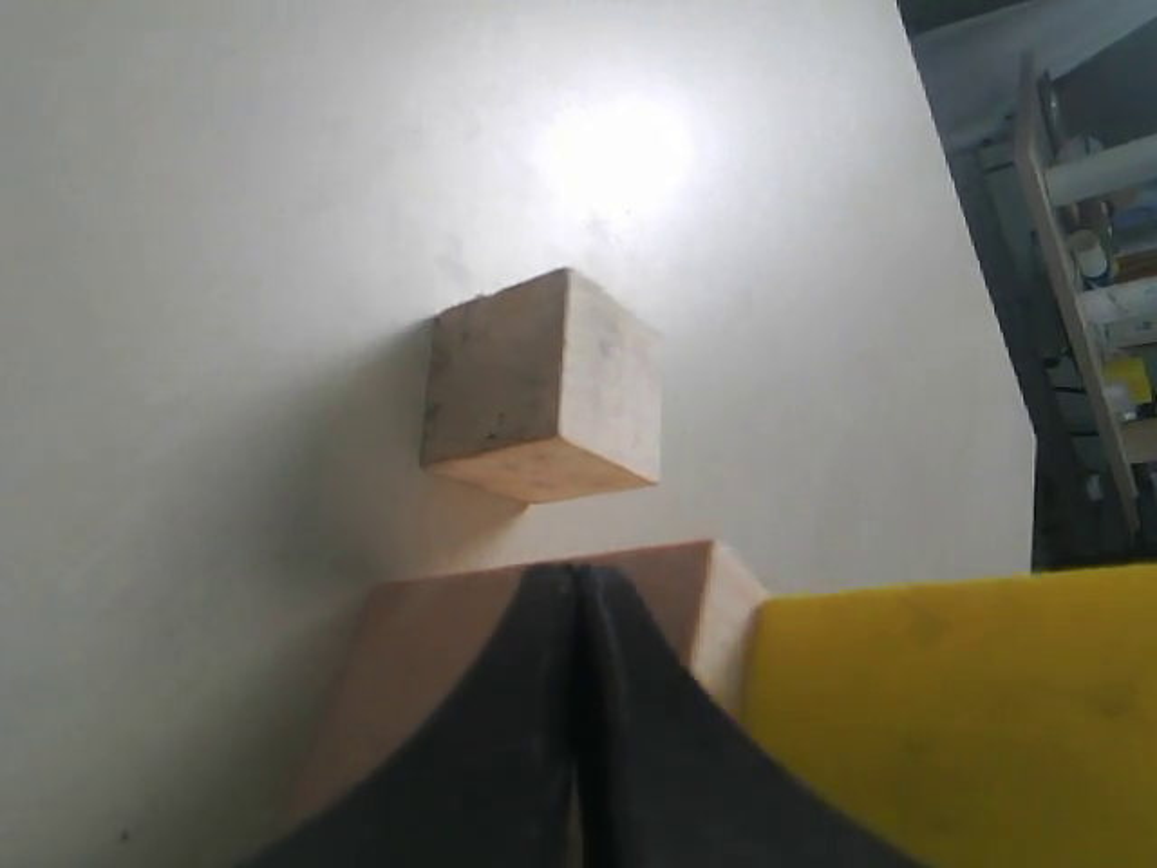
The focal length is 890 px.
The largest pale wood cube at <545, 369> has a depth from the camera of 7.3 inches.
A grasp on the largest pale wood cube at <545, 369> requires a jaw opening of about 2.1 inches.
